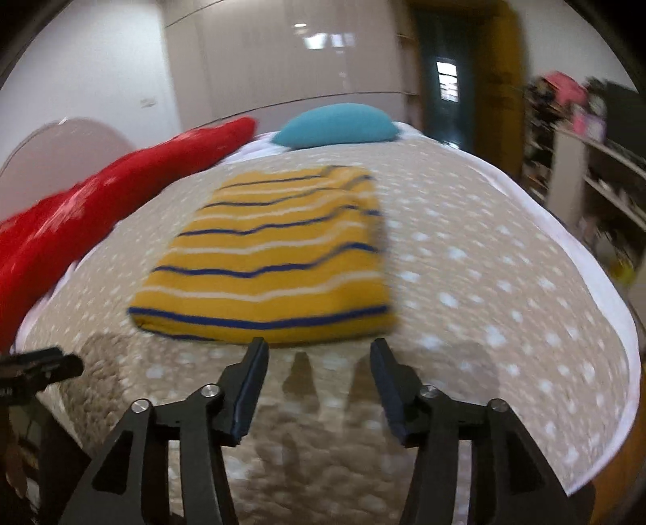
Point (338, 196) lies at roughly 21 cm from the camera.
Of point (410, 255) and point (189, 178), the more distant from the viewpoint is point (189, 178).
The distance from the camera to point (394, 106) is 172 cm.
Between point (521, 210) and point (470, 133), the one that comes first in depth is point (521, 210).
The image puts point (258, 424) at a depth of 14 cm.
